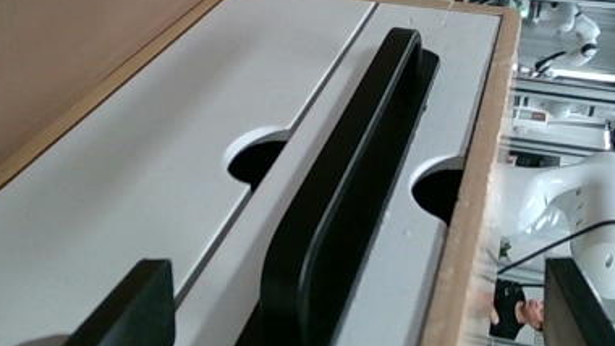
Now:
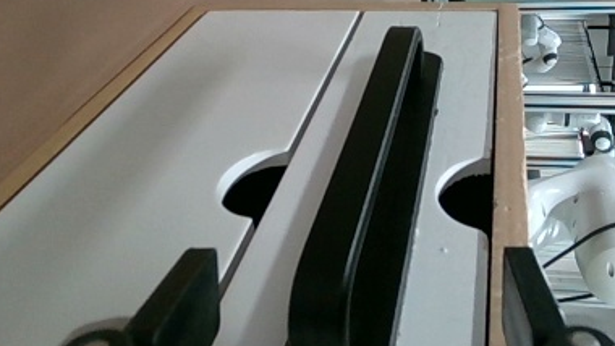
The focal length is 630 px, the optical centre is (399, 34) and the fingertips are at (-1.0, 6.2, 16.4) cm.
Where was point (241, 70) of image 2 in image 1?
[260, 48]
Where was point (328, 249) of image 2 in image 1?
[302, 222]
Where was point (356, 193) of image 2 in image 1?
[333, 176]
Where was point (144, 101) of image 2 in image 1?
[171, 68]
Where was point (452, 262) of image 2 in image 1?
[411, 244]
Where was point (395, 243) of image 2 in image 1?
[366, 222]
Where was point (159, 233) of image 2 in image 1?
[168, 193]
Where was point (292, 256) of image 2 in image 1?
[274, 222]
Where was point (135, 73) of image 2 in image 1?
[166, 41]
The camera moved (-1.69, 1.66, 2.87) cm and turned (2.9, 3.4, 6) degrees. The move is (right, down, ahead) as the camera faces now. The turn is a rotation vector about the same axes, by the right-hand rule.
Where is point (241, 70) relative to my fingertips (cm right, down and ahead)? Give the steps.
In image 1: (260, 48)
Lens distortion: small
Corrected for the turn = (260, 48) rotated by (-2.9, -3.4, -6) degrees = (224, 97)
Shift in y = 97 - 70 = 27 px
Pixels from centre = 97 - 34 = 63 px
Depth = (focal length * move down - pixels from centre * move ahead) / shift = (630 * 1.66 - 63 * 2.87) / 27 = (1045.8 - 180.81) / 27 = 864.99 / 27 = 32.0 cm
Right of the camera = (x - centre x) * depth / focal length = (241 - 399) * 32.0 / 630 = -8.0 cm
Down from the camera = (y - centre y) * depth / focal length = (70 - 34) * 32.0 / 630 = 1.8 cm
From the fingertips = (right, down, depth) - fingertips = (-8.0, 1.8, 32.0) - (-1.0, 6.2, 16.4) = (-7.0, -4.4, 15.6) cm
Would closing now pinch that exact spot? no
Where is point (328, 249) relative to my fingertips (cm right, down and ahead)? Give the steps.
In image 1: (302, 222)
Lens distortion: small
Corrected for the turn = (302, 222) rotated by (-2.9, -3.4, -6) degrees = (284, 271)
Shift in x = 284 - 328 = -44 px
Pixels from centre = 284 - 399 = -115 px
Depth = (focal length * move right - pixels from centre * move ahead) / shift = (630 * (-1.69) - (-115) * 2.87) / (-44) = (-1064.7 - (-330.05)) / (-44) = -734.65 / (-44) = 16.7 cm
Right of the camera = (x - centre x) * depth / focal length = (328 - 399) * 16.7 / 630 = -1.9 cm
Down from the camera = (y - centre y) * depth / focal length = (249 - 34) * 16.7 / 630 = 5.7 cm
From the fingertips = (right, down, depth) - fingertips = (-1.9, 5.7, 16.7) - (-1.0, 6.2, 16.4) = (-0.9, -0.5, 0.3) cm
Would closing now pinch that exact spot? yes
